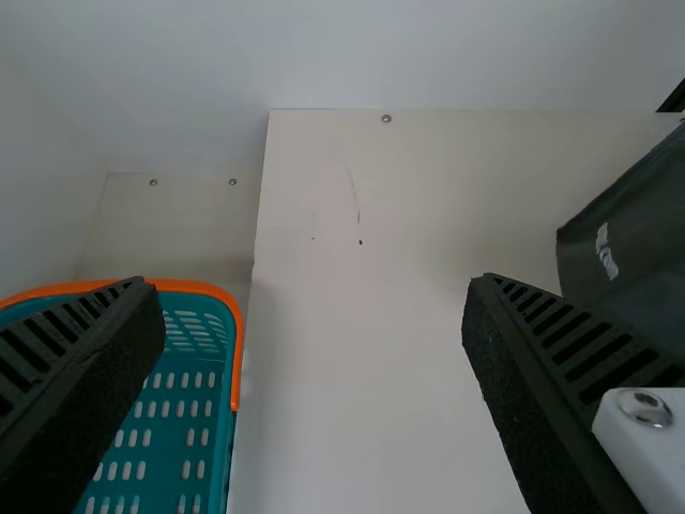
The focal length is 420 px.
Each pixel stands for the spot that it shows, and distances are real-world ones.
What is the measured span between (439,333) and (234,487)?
0.825ft

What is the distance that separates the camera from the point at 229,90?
0.579m

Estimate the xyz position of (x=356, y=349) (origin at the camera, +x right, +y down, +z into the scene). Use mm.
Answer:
(15, 105, 444)

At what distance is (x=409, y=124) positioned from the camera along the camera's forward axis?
23.40 inches

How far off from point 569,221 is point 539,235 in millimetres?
43

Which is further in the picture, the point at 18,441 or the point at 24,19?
the point at 24,19

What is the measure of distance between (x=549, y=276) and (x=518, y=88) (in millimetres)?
272

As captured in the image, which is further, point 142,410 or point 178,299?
point 142,410

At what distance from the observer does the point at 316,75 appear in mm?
558

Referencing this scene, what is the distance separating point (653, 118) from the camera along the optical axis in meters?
0.605

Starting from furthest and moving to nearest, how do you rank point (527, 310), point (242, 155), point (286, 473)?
point (242, 155) > point (286, 473) > point (527, 310)

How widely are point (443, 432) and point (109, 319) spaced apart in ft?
1.261

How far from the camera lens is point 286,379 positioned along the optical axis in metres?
0.429

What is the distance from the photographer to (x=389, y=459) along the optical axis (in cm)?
39.4

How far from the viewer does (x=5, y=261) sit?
52.3 cm

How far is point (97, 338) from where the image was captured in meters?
0.085

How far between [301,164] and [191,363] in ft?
1.017

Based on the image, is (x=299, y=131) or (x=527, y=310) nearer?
(x=527, y=310)

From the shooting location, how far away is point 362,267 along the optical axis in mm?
489

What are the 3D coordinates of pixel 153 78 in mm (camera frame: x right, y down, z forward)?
(-256, -232, 561)

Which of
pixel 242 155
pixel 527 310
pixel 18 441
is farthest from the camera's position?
pixel 242 155

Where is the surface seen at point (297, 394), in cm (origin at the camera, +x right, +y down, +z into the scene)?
(-4.6, 14.6, 42.2)

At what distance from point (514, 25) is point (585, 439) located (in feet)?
1.802
